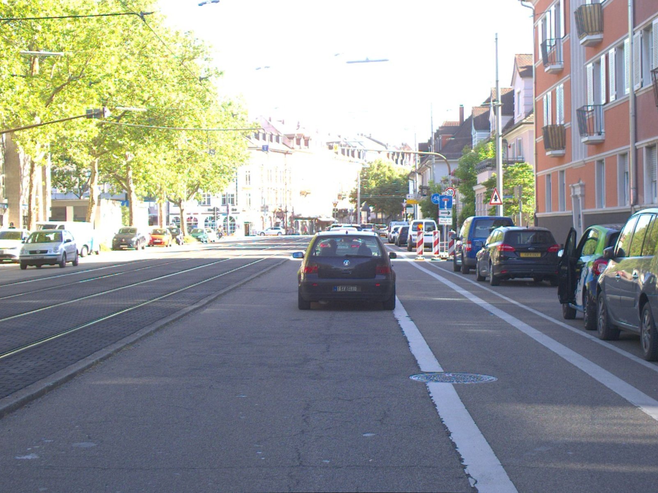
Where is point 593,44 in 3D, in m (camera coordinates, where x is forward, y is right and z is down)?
(47.53, 8.95, -6.79)

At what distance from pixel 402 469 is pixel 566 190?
46.4 meters

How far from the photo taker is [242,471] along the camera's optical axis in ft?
28.6

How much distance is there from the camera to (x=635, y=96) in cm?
4098

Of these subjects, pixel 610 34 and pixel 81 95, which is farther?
pixel 81 95

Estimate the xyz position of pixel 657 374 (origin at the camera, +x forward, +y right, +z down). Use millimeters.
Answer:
(14519, 3398, 1317)

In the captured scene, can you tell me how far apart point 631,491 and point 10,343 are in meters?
9.92

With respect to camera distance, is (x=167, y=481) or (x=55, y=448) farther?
(x=55, y=448)

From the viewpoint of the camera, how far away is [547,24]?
58633mm

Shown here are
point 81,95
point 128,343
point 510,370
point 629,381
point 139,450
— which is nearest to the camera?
point 139,450

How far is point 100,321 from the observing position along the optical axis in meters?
20.1

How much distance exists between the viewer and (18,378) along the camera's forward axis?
41.8 feet

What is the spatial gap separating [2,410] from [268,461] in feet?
9.06

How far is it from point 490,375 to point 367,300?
944cm

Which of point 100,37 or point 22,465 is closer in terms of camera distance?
point 22,465

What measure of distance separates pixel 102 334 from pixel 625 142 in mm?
27071

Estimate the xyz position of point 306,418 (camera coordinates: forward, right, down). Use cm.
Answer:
(1101, -18, 133)

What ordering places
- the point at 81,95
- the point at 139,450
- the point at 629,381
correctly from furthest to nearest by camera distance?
the point at 81,95
the point at 629,381
the point at 139,450

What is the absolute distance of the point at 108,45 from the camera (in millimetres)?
65740

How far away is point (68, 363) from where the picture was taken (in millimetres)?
14269

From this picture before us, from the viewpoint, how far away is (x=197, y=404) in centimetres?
1176

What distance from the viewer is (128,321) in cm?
2010

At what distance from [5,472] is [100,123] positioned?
6675cm
